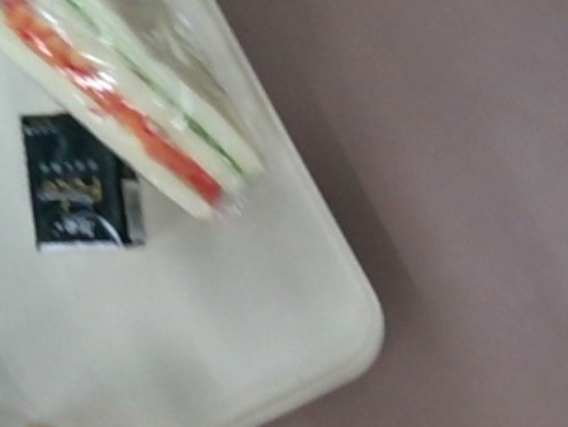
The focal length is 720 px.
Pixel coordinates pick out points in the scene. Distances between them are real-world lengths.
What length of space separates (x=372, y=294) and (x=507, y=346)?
0.079m

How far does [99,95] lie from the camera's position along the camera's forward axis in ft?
1.118

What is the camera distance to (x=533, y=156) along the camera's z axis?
1.204ft

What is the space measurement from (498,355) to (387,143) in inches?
5.09

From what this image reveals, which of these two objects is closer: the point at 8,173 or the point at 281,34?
the point at 281,34

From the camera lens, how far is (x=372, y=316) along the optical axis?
382 millimetres

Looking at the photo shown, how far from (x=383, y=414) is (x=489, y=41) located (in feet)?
0.683

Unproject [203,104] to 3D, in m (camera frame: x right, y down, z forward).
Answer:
(-0.038, -0.052, 0.358)

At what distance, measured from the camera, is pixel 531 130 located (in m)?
0.367

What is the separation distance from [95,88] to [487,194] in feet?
0.656

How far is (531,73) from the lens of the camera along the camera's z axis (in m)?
0.365

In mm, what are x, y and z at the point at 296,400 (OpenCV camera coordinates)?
(7, 105, 395)

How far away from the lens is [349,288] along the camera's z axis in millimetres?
387

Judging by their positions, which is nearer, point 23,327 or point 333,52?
point 333,52

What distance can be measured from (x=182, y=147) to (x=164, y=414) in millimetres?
158

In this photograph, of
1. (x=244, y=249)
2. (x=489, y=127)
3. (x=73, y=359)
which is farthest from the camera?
(x=73, y=359)

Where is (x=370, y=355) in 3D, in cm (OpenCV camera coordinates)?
(4.7, 7.7, 38.2)

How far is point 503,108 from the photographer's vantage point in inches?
14.54

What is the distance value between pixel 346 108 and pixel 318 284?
9.6 centimetres

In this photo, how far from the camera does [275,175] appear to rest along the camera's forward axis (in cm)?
39.4

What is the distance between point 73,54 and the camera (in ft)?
1.082

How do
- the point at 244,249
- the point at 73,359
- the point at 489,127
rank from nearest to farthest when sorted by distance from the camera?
the point at 489,127, the point at 244,249, the point at 73,359
